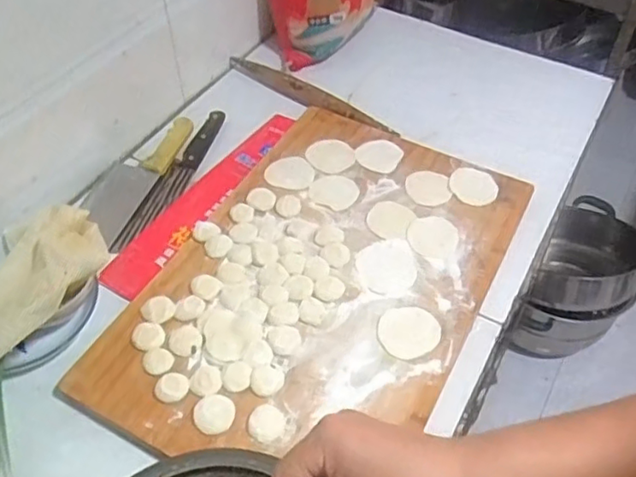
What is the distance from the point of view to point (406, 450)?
34.2 cm

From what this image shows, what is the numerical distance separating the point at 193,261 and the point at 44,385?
22.3 centimetres

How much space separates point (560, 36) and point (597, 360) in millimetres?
872

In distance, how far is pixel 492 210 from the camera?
86.5 cm

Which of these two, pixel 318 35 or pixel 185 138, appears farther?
pixel 318 35

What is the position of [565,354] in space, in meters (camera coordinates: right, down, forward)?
(0.618, 0.289, 1.541)

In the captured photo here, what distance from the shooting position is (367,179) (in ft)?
2.946

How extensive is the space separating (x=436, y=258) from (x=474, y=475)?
1.592ft

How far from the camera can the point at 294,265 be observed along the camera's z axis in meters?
0.784

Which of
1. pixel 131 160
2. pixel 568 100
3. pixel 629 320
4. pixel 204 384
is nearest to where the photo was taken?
pixel 204 384

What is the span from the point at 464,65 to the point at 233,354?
726 mm

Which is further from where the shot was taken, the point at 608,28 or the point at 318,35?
the point at 608,28

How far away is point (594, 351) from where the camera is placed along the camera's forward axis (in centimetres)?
154.6

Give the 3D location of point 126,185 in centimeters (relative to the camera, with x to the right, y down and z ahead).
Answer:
(-27.9, -7.7, 89.9)

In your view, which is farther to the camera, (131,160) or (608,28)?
(608,28)

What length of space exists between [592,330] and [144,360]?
108.4 cm

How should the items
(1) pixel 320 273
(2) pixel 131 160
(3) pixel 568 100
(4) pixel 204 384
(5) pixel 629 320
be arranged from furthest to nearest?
(5) pixel 629 320 > (3) pixel 568 100 > (2) pixel 131 160 > (1) pixel 320 273 > (4) pixel 204 384

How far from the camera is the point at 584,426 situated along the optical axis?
35.2 cm

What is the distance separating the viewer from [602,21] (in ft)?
5.370

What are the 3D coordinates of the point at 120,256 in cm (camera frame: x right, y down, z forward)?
(-26.3, 2.3, 82.3)

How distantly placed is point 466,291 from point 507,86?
497 millimetres

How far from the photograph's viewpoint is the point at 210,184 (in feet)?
3.030

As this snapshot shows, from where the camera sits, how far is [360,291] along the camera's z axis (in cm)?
76.7
